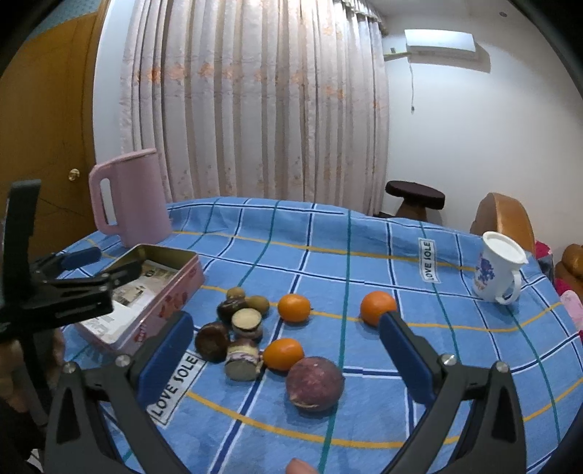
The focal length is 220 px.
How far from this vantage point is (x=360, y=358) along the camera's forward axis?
20.9cm

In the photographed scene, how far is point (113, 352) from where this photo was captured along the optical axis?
0.161m

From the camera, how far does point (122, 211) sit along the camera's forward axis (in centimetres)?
39.5

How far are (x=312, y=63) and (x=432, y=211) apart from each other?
1.809 metres

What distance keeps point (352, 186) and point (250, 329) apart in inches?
81.75

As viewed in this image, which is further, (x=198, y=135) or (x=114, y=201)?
(x=198, y=135)

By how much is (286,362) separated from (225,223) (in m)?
0.361

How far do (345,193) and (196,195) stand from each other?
4.717 feet

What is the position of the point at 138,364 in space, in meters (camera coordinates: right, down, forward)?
(-0.055, 0.043, 0.062)

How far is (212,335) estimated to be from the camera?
20.8cm

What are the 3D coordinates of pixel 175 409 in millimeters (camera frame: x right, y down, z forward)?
(-102, 148, 149)

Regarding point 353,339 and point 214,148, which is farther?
point 214,148

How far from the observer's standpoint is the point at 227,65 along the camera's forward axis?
0.884 metres

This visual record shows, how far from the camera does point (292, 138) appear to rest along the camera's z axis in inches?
52.31

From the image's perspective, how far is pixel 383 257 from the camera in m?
0.376

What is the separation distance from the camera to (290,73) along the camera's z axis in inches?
43.06

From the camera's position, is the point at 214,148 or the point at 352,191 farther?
the point at 352,191

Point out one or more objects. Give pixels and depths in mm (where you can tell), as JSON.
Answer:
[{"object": "wooden chair", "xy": [504, 216]}, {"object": "white mug", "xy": [497, 272]}, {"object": "tin", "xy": [175, 287], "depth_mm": 264}, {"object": "stool", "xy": [415, 197], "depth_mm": 1698}, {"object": "purple passion fruit", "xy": [315, 378], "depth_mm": 151}]
